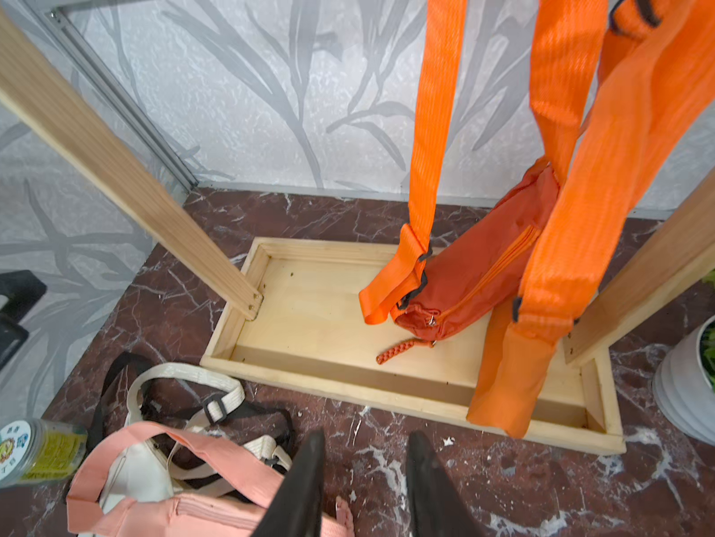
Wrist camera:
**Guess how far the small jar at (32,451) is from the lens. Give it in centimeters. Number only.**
44.0

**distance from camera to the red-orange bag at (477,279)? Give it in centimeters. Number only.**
40.4

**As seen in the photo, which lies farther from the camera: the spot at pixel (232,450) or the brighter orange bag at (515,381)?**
spot at pixel (232,450)

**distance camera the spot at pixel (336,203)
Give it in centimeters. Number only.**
66.8

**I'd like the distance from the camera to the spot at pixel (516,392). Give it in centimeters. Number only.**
21.4

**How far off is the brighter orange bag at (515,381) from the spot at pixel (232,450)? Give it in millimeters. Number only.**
382

